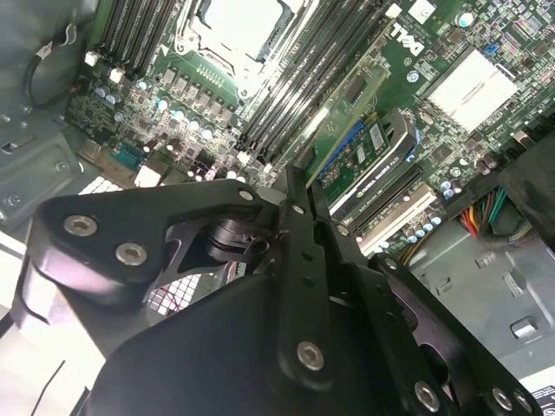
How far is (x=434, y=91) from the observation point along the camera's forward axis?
237mm

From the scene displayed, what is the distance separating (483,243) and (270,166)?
0.172 meters

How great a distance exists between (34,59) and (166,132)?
0.336 ft

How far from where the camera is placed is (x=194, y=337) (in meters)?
0.067

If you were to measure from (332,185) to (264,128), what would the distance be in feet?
0.250

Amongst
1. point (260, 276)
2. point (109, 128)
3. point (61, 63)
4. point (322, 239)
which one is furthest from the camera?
point (109, 128)

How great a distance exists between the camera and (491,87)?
0.760ft

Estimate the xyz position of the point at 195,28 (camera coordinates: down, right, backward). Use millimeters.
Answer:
(-124, -56, -238)

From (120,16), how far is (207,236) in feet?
0.710

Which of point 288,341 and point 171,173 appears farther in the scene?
point 171,173

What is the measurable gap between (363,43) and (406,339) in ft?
0.697

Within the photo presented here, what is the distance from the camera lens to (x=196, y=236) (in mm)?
111

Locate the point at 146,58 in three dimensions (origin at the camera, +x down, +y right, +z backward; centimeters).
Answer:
(-11.1, -9.7, -25.7)

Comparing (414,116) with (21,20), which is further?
(414,116)

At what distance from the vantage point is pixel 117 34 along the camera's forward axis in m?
0.252

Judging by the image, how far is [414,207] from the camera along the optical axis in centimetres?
28.8

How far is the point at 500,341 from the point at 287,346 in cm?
20.9

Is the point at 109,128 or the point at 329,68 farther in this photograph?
the point at 109,128

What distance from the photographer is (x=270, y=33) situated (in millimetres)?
234

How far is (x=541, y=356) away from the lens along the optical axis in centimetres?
18.8

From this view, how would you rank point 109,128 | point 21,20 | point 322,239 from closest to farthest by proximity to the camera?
1. point 322,239
2. point 21,20
3. point 109,128

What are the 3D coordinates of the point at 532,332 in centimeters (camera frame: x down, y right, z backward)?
(7.4, 15.0, -19.8)

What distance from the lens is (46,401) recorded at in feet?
4.917
